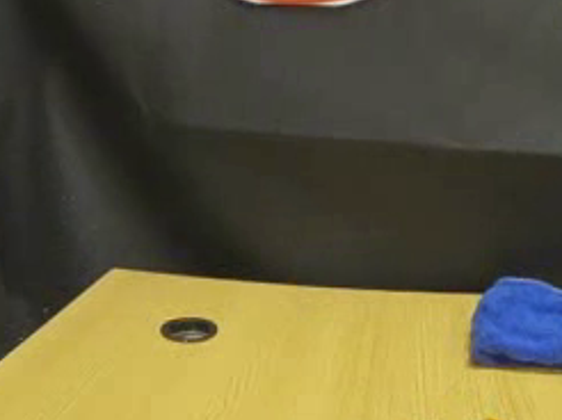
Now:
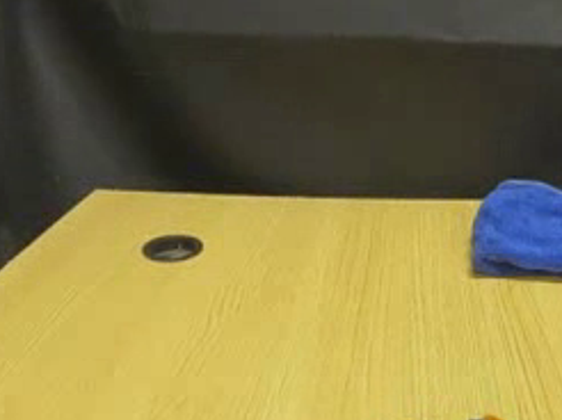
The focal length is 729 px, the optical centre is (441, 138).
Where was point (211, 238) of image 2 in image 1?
[225, 321]
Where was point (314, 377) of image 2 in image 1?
out of view
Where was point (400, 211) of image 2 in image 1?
[404, 303]
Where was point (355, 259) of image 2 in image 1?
[360, 347]
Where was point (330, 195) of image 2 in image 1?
[336, 283]
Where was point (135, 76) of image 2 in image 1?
[156, 162]
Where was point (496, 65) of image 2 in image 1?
[498, 167]
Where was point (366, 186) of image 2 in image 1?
[371, 276]
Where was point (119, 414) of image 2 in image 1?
out of view
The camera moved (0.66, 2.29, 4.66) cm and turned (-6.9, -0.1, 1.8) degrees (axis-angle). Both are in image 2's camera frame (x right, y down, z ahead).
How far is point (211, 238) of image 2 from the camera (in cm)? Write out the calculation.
Same point in image 1: (225, 321)
Lens distortion: too large to triangulate
Estimated depth ≈ 62.1 cm
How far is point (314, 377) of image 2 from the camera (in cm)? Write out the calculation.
Same point in image 1: out of view, so can't triangulate
Estimated depth ≈ 41.6 cm
